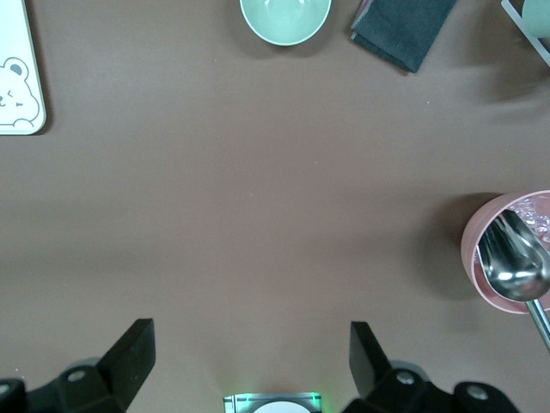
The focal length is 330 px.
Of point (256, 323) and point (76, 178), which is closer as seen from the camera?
point (76, 178)

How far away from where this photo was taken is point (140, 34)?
490 millimetres

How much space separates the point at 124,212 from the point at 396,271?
48.5 centimetres

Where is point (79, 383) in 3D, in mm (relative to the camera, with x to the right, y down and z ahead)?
(-61, 54, 101)

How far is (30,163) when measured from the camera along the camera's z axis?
535 mm

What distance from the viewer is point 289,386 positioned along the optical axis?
2.146ft

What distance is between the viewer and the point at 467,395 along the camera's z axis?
0.310ft

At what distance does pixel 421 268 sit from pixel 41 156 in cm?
67.1

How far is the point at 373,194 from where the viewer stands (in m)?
0.557

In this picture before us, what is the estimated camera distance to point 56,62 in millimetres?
497

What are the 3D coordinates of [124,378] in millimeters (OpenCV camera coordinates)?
(-56, 62, 120)

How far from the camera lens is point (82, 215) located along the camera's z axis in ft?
1.832

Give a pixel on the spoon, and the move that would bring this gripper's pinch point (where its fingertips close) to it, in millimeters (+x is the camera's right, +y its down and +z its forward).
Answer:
[516, 262], offset (391, 28, 361)

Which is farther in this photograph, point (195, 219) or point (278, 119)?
point (195, 219)

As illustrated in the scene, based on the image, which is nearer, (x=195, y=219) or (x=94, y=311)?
(x=195, y=219)

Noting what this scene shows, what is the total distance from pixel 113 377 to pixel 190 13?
509 mm

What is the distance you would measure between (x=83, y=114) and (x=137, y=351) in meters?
0.501

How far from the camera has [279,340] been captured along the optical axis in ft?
2.055
